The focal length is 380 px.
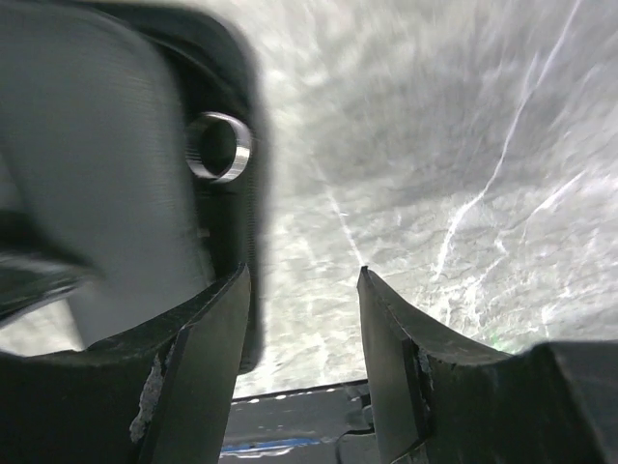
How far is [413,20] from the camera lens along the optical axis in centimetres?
13.3

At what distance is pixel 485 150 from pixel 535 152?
2.1 cm

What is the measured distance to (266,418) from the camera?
0.29 metres

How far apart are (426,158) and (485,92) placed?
33 mm

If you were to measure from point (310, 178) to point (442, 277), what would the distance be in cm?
9.0

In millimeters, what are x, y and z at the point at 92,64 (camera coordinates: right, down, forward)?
(-80, -59, 135)

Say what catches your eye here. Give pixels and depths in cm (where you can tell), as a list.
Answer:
- case (107, 164): 15.0 cm
- silver metal ring (219, 147)

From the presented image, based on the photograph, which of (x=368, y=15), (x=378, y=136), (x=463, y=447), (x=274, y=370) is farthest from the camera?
(x=274, y=370)

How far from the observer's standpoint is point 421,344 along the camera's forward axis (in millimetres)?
76

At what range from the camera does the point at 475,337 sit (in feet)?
0.74

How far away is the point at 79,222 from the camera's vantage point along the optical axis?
6.61 inches

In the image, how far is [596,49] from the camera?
0.443 feet

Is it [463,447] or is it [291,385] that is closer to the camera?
[463,447]

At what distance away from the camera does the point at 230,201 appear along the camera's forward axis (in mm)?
180

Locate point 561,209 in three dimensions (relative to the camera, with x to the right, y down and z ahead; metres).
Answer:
(0.113, -0.009, 0.173)

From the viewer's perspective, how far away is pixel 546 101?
5.76 inches

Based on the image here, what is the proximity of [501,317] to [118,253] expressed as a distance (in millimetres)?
205

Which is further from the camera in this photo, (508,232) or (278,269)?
(278,269)
